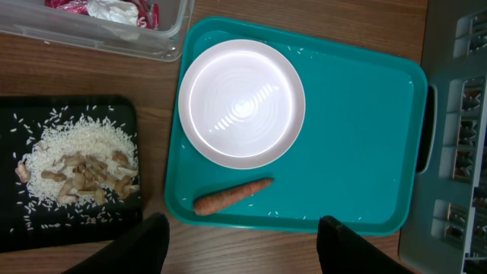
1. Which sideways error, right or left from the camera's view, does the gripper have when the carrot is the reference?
Right.
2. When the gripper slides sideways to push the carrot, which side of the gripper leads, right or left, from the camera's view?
Left.
